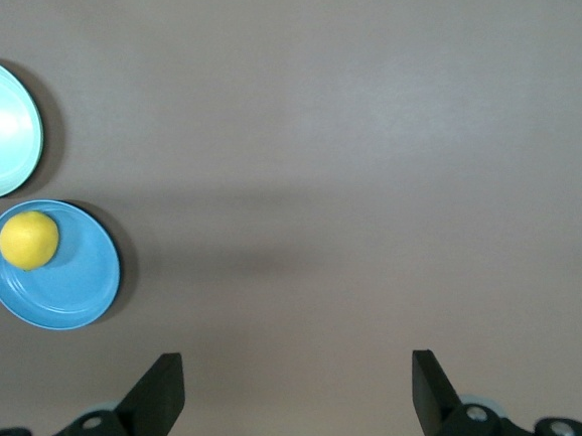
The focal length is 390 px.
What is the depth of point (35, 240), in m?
0.532
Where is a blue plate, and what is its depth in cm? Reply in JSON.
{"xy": [82, 284], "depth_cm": 58.0}
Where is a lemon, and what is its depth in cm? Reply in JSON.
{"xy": [28, 240], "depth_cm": 52.8}
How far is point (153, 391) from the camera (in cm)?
12.3
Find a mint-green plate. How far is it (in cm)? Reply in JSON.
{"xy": [11, 127], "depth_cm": 54.0}
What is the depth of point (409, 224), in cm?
56.2
